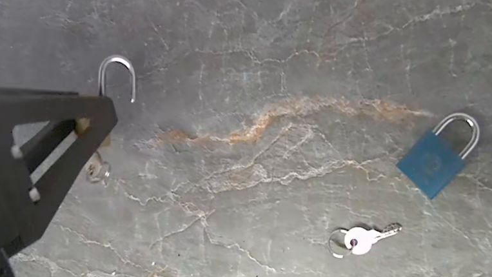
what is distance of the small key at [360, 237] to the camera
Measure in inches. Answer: Roughly 9.5 inches from the viewpoint.
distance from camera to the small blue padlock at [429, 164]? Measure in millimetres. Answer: Estimated at 221 millimetres.
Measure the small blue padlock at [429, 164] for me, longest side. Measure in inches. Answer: I'd say 1.7 inches.
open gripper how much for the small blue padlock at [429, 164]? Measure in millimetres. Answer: Maybe 24 millimetres.
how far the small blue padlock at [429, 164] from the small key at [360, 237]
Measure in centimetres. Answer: Best guess: 5.2 centimetres.
